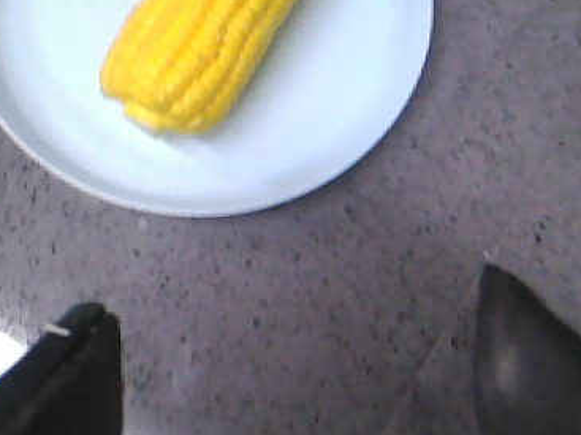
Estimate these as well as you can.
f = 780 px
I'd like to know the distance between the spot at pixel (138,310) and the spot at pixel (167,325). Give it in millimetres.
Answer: 12mm
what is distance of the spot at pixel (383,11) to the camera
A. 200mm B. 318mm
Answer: B. 318mm
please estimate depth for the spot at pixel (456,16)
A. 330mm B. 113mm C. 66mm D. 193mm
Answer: A. 330mm
